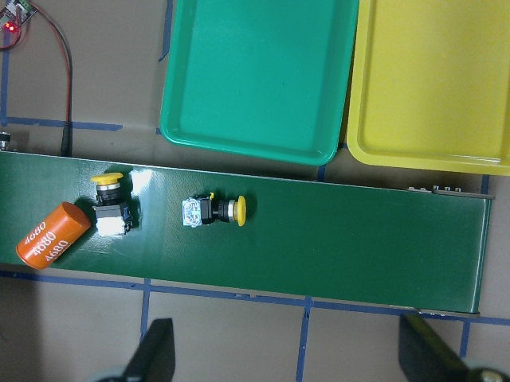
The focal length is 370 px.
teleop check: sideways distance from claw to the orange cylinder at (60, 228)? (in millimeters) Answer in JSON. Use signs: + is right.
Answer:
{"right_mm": -259}
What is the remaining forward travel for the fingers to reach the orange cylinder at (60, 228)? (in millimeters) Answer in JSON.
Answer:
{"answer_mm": 303}
